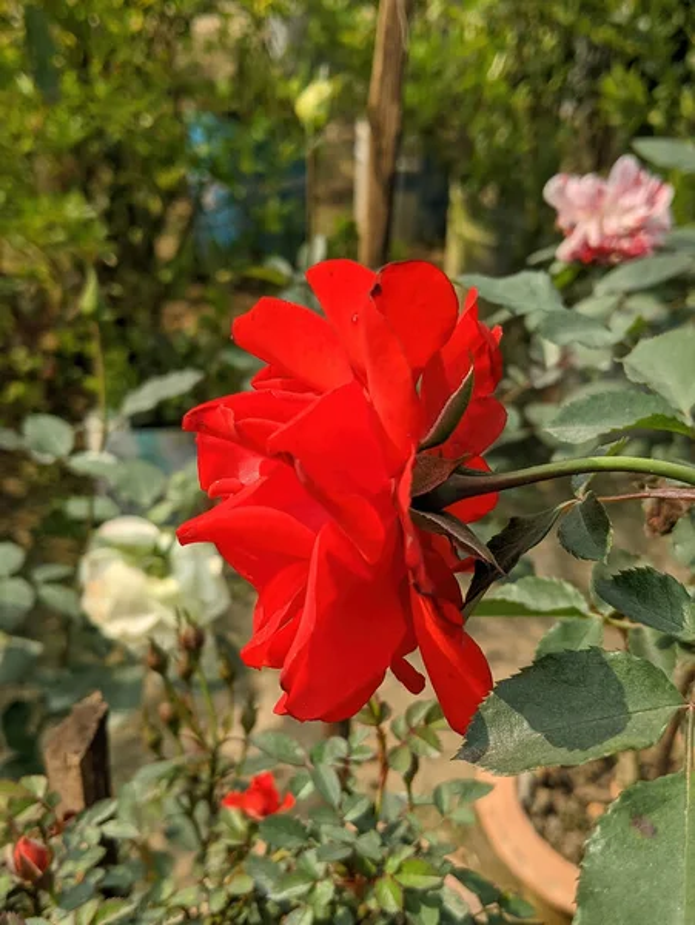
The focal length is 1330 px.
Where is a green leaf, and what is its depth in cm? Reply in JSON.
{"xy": [570, 711], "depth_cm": 26.9}
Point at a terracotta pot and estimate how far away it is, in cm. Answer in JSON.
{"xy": [526, 847], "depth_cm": 59.3}
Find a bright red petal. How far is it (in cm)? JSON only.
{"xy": [342, 631], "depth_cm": 26.6}
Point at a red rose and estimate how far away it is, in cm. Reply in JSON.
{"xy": [350, 483], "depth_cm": 26.7}
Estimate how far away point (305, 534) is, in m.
0.268
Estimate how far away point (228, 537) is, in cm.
26.8
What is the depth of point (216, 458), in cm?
29.4
